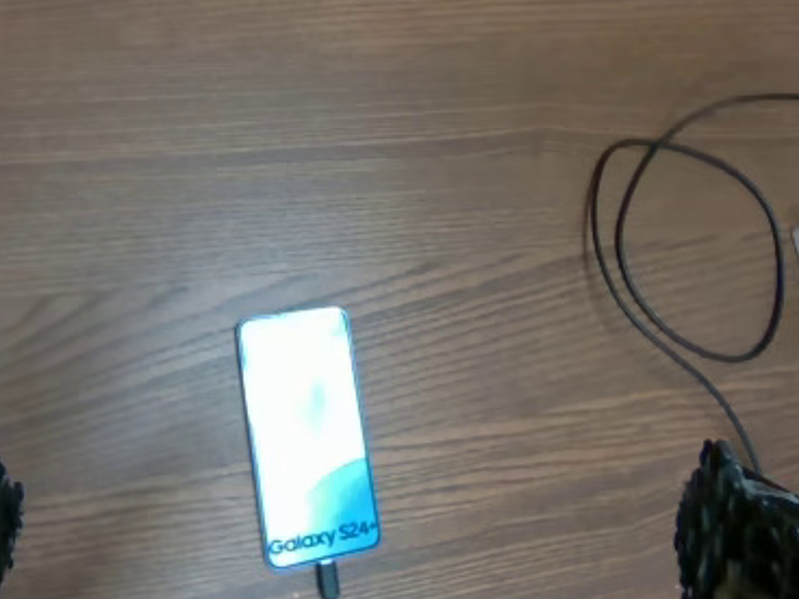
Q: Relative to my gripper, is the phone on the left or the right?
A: From what I can see, left.
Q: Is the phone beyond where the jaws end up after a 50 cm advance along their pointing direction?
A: no
